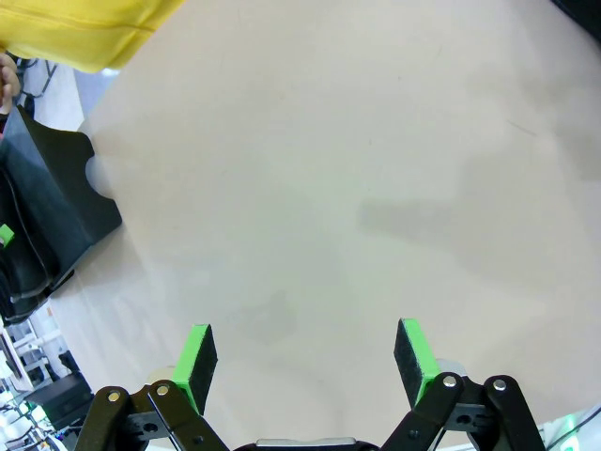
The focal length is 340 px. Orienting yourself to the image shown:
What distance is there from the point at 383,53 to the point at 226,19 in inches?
6.81

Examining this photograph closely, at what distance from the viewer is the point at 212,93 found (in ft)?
1.09

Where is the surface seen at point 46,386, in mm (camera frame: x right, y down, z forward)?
(-2255, 1365, 2193)

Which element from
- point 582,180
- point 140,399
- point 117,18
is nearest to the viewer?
point 140,399

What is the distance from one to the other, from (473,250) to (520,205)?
5.5cm

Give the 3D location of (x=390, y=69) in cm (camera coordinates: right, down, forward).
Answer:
(7.5, -13.5, 25.5)

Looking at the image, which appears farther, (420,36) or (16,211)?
(16,211)

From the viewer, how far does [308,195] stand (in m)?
0.31

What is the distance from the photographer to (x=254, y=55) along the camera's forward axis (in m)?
0.30

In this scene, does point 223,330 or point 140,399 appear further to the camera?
point 223,330

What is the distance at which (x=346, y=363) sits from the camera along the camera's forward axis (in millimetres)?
338

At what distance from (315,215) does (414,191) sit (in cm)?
9.4

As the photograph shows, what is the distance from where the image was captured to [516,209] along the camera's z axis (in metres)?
0.24

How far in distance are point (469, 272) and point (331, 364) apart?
6.84 inches

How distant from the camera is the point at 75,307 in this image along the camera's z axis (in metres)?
0.59

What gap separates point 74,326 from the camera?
618 millimetres

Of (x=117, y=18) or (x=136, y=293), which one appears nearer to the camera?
(x=117, y=18)

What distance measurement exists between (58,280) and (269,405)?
1.315 ft

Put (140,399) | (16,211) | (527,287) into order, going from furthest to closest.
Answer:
(16,211)
(527,287)
(140,399)

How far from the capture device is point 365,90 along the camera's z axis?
0.879ft

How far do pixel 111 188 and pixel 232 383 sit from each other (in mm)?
325

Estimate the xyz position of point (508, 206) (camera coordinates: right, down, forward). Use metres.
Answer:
(0.168, -0.021, 0.240)

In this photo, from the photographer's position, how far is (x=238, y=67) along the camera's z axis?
1.025ft
